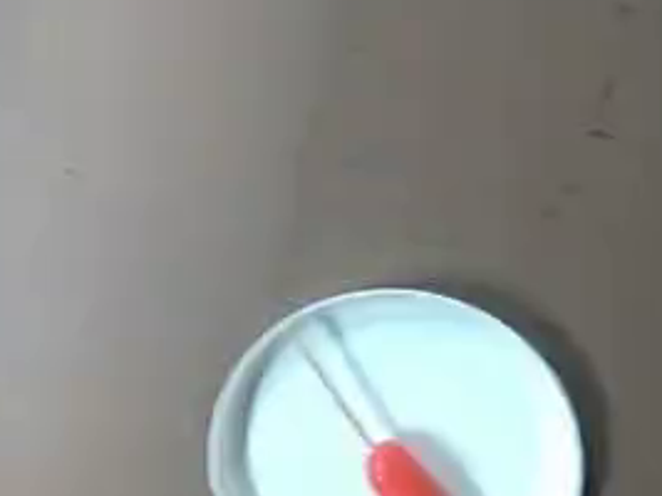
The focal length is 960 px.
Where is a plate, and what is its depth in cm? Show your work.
Location: (447, 383)
Edges: (209, 462), (581, 462)
Size in pixels = 581 - 209 = 372 px
Physical size ≈ 18.5 cm
Depth = focal length * physical size / size in pixels = 960 * 18.5 / 372 = 47.7 cm
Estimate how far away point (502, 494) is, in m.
0.485
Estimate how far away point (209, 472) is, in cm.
50.8
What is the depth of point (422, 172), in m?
0.461
